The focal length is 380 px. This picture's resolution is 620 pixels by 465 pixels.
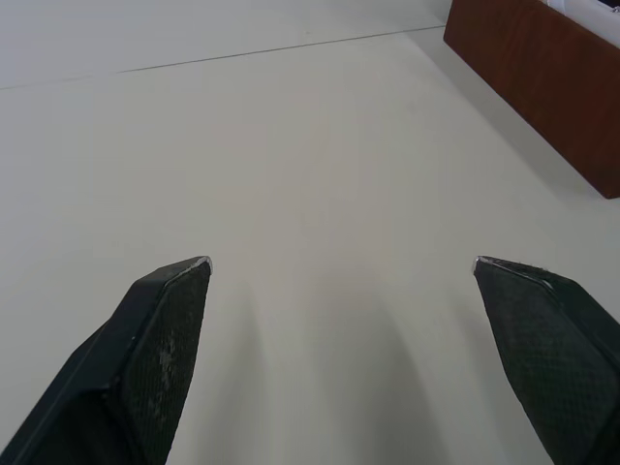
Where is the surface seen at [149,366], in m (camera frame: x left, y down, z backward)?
(0.026, 0.022, -0.062)

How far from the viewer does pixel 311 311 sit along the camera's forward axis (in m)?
0.15

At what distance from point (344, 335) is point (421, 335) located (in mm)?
28

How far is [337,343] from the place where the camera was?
0.14m

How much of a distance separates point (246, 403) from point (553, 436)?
0.09 meters

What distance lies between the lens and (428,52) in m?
0.28

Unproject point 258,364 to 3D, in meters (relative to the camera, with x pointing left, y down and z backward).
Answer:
(0.018, 0.047, -0.133)

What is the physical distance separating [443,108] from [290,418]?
0.20 m

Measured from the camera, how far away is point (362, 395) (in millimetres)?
126

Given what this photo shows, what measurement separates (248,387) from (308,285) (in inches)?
1.76

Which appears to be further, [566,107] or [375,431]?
[566,107]

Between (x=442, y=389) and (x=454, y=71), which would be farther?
(x=454, y=71)

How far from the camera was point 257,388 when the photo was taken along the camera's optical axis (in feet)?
0.42

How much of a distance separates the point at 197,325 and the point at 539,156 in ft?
0.66

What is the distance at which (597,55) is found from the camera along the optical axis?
172 millimetres

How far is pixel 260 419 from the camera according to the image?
121mm

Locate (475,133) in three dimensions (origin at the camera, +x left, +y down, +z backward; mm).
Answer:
(-96, -56, -221)

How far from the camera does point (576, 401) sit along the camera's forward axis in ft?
0.21

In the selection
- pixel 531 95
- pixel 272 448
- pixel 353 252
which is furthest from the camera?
pixel 531 95

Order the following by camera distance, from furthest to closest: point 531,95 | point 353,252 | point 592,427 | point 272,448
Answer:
point 531,95, point 353,252, point 272,448, point 592,427

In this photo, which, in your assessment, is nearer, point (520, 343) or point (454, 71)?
point (520, 343)

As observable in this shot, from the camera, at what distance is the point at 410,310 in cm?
14.4

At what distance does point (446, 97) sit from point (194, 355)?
0.23m
